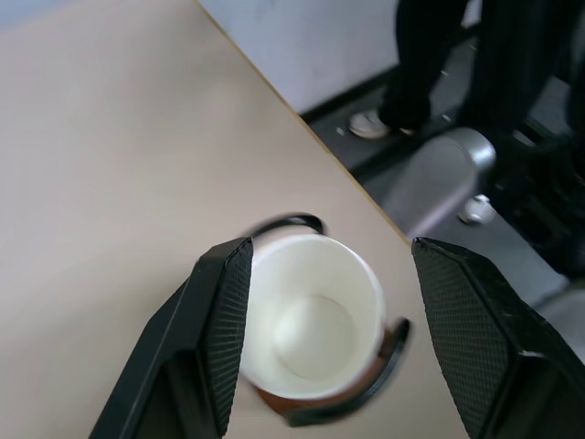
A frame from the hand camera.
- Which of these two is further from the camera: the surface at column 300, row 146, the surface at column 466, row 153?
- The surface at column 466, row 153 sits farther back.
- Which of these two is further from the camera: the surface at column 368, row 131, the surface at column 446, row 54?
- The surface at column 368, row 131 sits farther back.
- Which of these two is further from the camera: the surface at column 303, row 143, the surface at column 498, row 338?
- The surface at column 303, row 143 sits farther back.
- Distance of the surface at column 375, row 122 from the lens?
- It's 1.106 m away.
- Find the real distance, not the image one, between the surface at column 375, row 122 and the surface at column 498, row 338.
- approx 1.114 m
